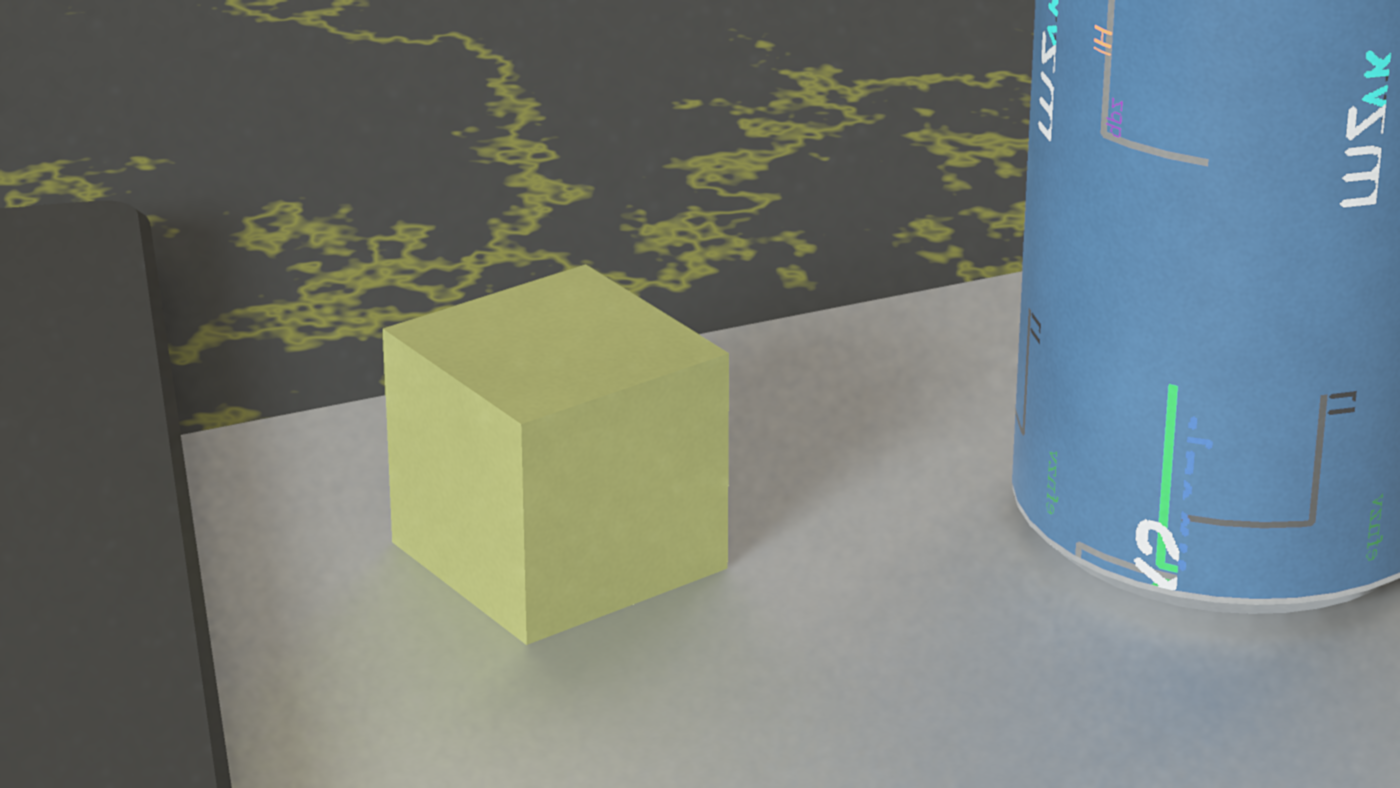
**Question:** How far does the block near (557, 450) lie from the point of view of this shot? Tell me briefly.
**Answer:** About 49.8 centimeters.

**Question:** How far does pixel (1013, 769) lie from the point of view of this shot? Tell me briefly.
**Answer:** About 48.2 centimeters.

**Question:** How far does pixel (1210, 385) lie from the point of view of this shot? Tell me briefly.
**Answer:** About 49.6 centimeters.

**Question:** How far does pixel (77, 658) lie from the point of view of this shot? Tell me briefly.
**Answer:** About 48.3 centimeters.

**Question:** How far does pixel (1124, 661) lie from the point of view of this shot? Tell me briefly.
**Answer:** About 50.6 centimeters.

**Question:** How far does pixel (1173, 306) lie from the point of view of this shot? Tell me briefly.
**Answer:** About 49.3 centimeters.

**Question:** Is distance camera to pixel (420, 355) smaller than 100 centimeters?
**Answer:** Yes.

**Question:** Pixel (1010, 306) is how far from the camera? Tell me briefly.
**Answer:** Around 60.4 centimeters.

